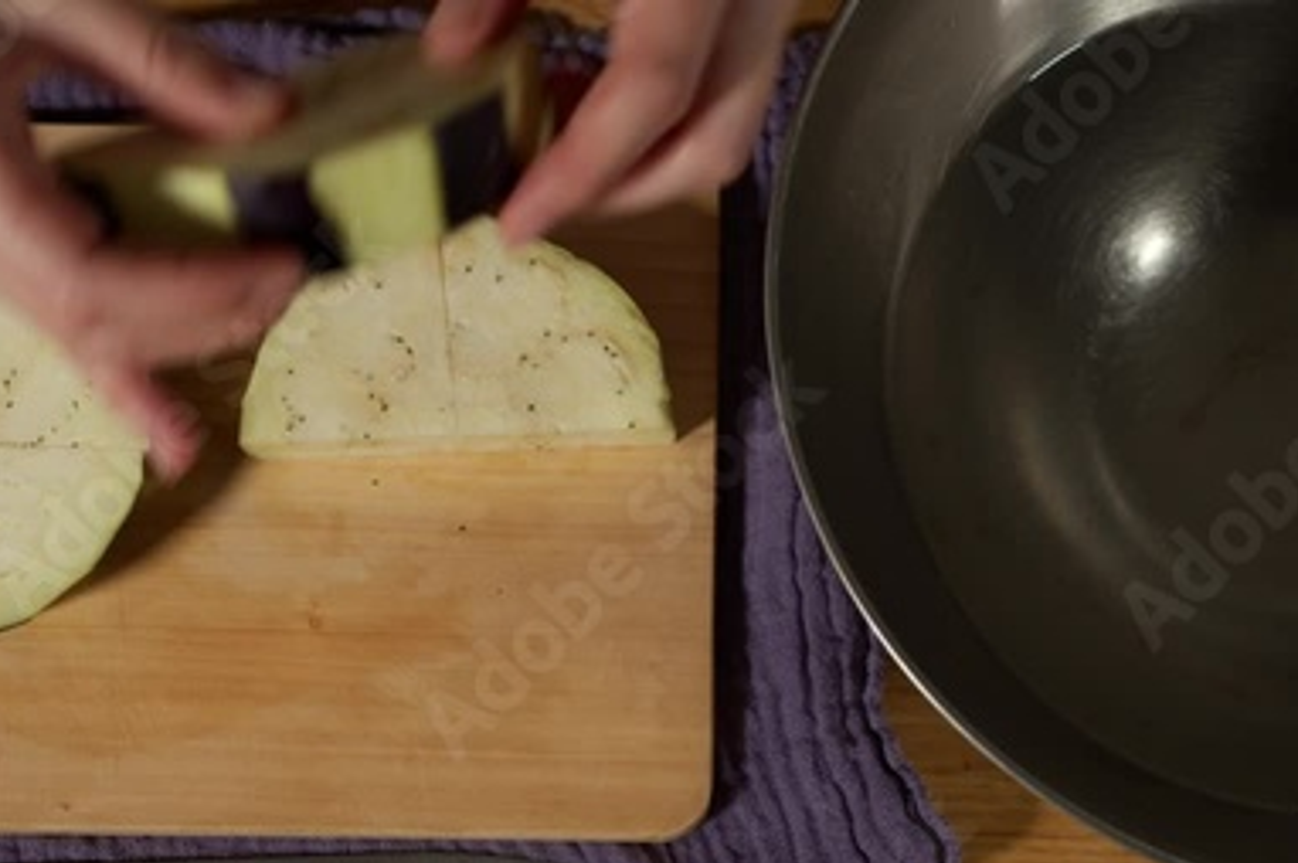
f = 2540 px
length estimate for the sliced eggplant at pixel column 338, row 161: 10 centimetres.
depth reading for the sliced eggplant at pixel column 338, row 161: 55 centimetres.
